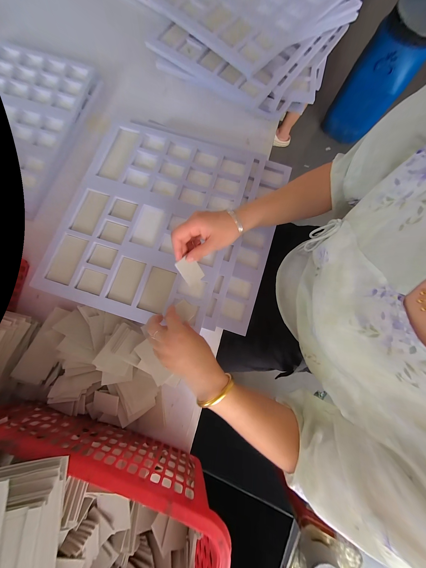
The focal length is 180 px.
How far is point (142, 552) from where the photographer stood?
28.6cm

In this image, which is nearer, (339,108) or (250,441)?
(250,441)

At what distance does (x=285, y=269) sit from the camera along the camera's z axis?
0.404m

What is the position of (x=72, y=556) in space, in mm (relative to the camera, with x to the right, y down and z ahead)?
(-181, 352, 237)

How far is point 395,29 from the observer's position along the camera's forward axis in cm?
88.8

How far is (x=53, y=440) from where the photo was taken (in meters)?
0.283

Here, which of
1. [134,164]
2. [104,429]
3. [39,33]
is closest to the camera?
[104,429]

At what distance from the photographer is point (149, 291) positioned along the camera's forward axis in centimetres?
37.3

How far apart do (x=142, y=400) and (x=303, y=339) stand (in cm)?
34.0

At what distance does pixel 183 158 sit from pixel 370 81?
1.402 m

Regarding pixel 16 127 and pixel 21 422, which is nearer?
pixel 21 422

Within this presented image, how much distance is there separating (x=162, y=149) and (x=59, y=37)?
0.734 m

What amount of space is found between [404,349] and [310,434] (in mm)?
193

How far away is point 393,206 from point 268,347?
1.188 feet

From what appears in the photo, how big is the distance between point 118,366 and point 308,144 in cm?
185.8

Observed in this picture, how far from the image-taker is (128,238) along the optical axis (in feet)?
1.270

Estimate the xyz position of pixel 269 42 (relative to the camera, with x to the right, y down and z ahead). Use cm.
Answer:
(13.5, -57.6, 43.7)

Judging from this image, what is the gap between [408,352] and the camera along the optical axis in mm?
155

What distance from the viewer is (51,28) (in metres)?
0.638

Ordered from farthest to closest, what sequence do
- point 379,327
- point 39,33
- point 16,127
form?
point 39,33 > point 16,127 > point 379,327

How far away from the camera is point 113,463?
10.78 inches

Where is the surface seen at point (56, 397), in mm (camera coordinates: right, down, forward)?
(-289, 209, 338)

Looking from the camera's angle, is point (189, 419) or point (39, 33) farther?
point (39, 33)
